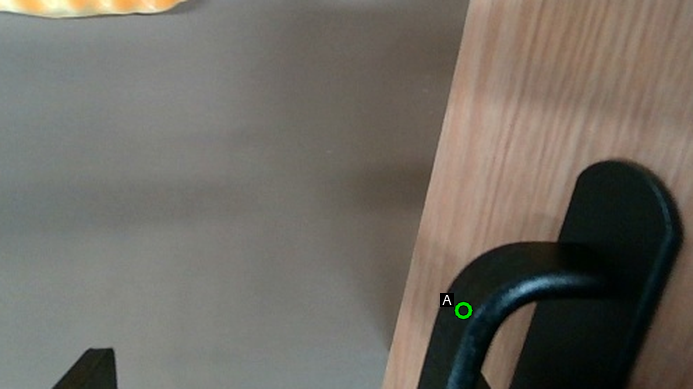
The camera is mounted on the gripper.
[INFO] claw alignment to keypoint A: Right by 5.0 centimetres and up by 1.8 centimetres
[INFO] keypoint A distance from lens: 13.5 centimetres
